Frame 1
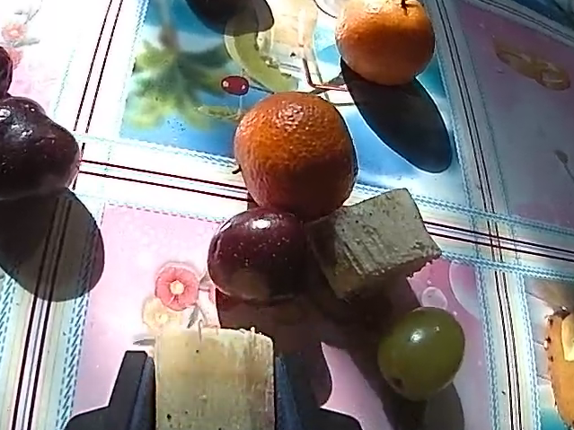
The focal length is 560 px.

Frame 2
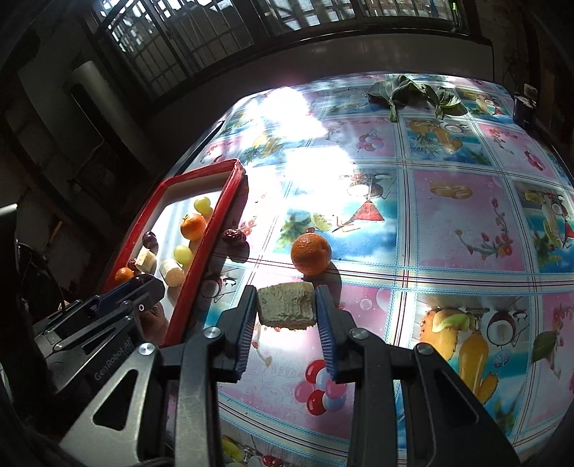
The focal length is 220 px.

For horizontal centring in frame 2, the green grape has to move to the right.
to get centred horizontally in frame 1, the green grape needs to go left.
